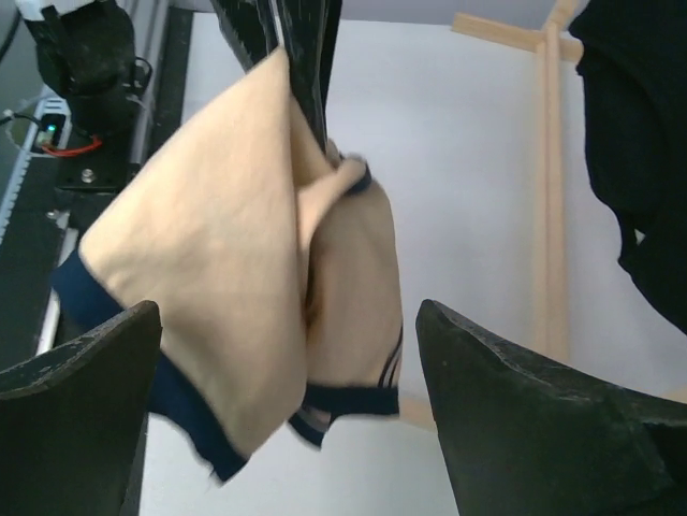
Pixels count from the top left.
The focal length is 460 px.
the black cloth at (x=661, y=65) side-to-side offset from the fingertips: 186 millimeters right
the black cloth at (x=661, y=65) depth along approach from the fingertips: 138 millimeters
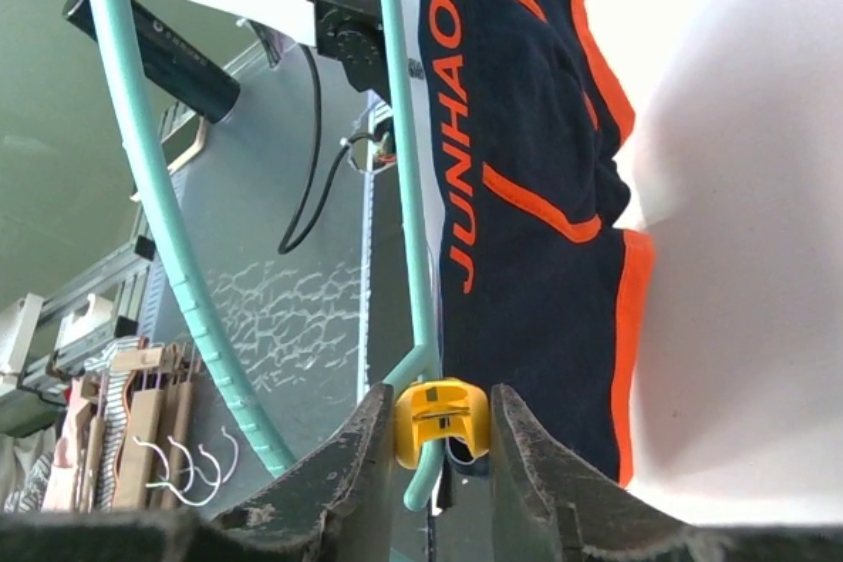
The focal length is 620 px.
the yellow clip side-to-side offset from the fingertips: 1 millimeter left
